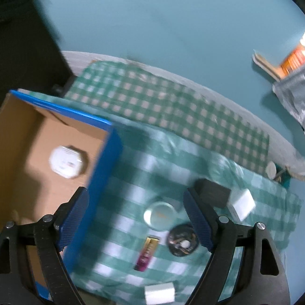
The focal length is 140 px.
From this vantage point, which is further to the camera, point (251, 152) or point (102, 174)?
point (251, 152)

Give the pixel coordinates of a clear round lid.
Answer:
[160, 216]

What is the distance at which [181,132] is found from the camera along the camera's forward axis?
24.58 inches

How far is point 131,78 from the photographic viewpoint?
0.670 m

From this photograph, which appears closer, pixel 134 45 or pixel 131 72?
pixel 134 45

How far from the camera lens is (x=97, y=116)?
26.3 centimetres

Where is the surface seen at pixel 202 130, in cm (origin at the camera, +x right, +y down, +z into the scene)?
(23.9, -10.5, 65.0)

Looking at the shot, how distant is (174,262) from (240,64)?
0.660 m

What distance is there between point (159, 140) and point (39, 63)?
863 mm

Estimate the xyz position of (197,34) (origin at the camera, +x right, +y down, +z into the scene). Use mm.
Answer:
(178, -423, 375)

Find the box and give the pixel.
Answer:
(104,164)

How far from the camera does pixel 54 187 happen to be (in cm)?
23.1

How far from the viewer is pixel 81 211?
0.086 metres

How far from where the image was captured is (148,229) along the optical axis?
236 mm

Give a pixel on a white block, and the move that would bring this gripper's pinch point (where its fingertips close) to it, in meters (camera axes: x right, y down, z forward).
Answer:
(242,204), offset (0.191, 0.064, 0.102)

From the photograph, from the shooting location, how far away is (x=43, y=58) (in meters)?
0.536

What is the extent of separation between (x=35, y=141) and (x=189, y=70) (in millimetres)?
650

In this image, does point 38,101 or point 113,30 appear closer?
point 38,101

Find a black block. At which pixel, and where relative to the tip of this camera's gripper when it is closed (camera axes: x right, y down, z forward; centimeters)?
[212,192], offset (11.4, 2.9, 8.9)

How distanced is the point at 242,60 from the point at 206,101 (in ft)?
0.974

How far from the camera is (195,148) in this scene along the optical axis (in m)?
0.270

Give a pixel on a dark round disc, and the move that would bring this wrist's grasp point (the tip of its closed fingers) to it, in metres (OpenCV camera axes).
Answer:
[183,239], offset (0.070, 0.111, 0.082)

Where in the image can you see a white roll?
(159, 292)
